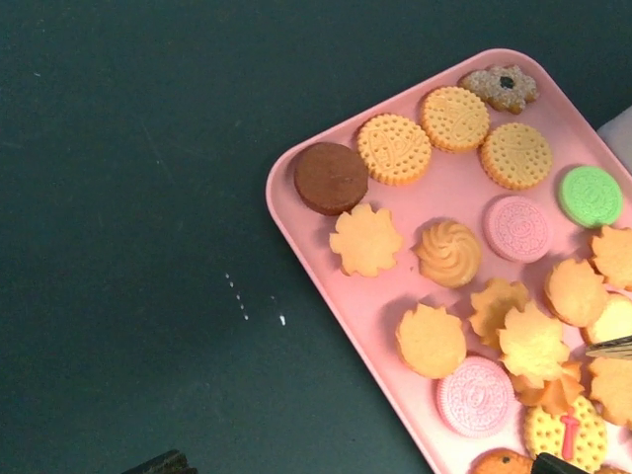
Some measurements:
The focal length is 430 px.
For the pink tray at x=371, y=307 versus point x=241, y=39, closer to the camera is the pink tray at x=371, y=307.
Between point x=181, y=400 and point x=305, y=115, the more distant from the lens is point x=305, y=115.
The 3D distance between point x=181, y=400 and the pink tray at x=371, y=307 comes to 115 mm.
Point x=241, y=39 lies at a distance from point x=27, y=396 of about 248 mm.
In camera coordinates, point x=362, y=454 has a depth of 229 mm.
